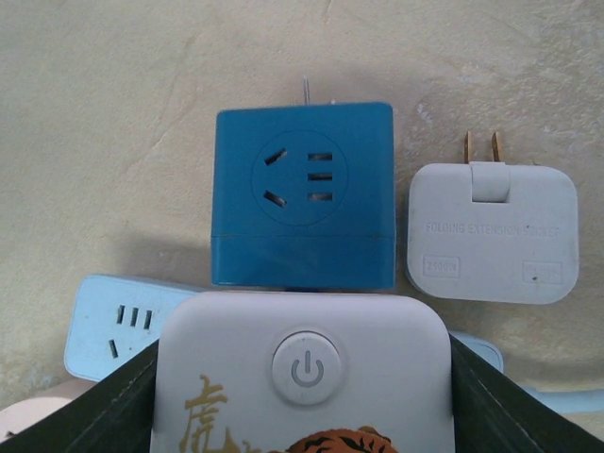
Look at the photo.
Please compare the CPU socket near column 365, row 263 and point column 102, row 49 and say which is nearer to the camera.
I don't see the CPU socket anywhere in the frame.
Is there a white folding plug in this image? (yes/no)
Yes.
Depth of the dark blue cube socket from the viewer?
I'd say 12 cm.
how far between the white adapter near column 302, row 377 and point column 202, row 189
Around 14 cm.
